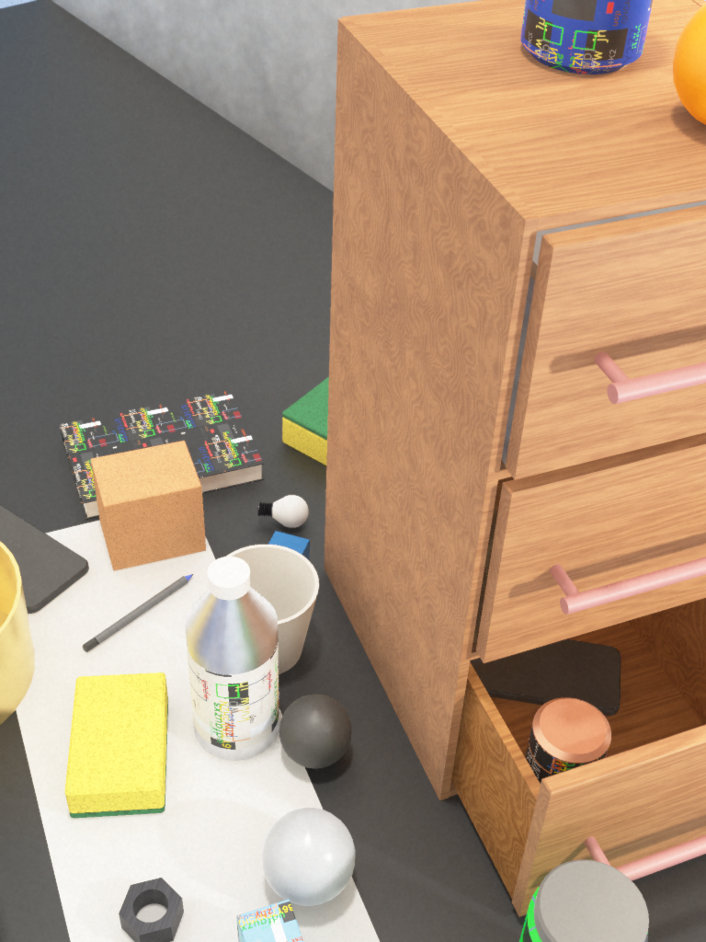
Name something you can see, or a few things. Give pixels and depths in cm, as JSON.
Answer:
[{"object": "ball", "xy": [308, 856], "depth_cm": 82.1}, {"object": "pen", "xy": [136, 613], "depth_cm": 104.9}]

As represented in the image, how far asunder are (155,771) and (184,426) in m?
0.415

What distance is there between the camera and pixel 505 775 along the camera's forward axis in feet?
2.691

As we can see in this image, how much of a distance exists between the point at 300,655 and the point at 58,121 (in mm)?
1050

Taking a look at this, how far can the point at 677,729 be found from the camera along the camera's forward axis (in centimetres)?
97.3

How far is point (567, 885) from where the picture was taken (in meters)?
0.730

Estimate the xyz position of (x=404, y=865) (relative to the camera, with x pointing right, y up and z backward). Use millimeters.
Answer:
(38, -291, -887)

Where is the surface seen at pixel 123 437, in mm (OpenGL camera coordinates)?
(-229, 34, -1199)

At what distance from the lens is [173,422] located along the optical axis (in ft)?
3.996

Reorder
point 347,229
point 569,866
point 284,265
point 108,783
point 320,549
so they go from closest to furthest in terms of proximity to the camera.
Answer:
1. point 569,866
2. point 347,229
3. point 108,783
4. point 320,549
5. point 284,265

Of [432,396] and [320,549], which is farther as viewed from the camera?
[320,549]

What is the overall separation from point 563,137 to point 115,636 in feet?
1.956

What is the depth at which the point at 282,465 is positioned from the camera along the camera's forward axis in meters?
1.208

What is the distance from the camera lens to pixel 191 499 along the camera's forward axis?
1068mm

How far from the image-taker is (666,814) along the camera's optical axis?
2.722ft

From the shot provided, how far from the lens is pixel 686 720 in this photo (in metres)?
0.980

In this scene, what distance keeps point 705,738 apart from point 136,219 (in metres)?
1.048

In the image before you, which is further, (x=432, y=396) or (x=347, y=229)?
(x=347, y=229)
